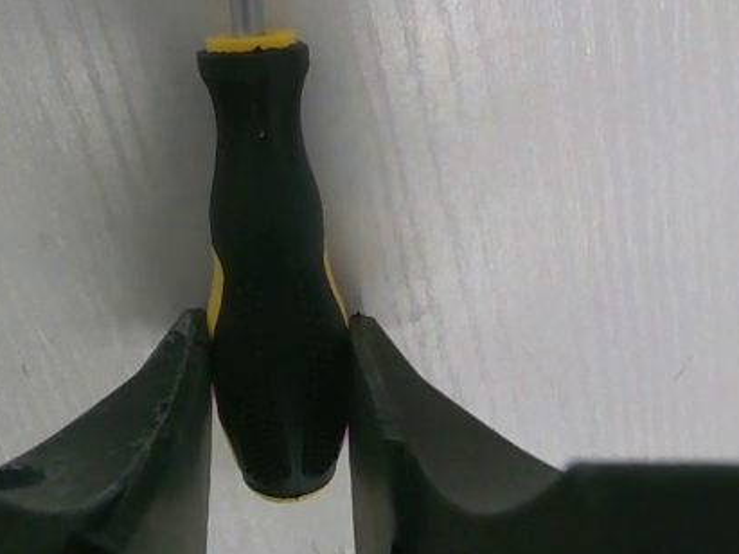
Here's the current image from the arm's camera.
Please report the distance between the lens and the spot at (734, 231). I need it in centimetres. 15.7 centimetres
Estimate depth: the spot at (727, 405). I need it in centimetres. 17.8 centimetres
For this image, is the camera closer to the spot at (531, 42) or not, when compared with the spot at (520, 477)? Yes or no? no
The spot at (369, 464) and the spot at (605, 306): which one is nearer to the camera? the spot at (369, 464)
What's the distance from my viewpoint to the spot at (115, 94), in centimetres? 12.6 centimetres
How far off is the spot at (727, 405) from the spot at (520, 477), in centimetres? 12.0 centimetres
Judging from the image, how far is the spot at (115, 94) from the spot at (605, 306), in centimetres? 10.2 centimetres
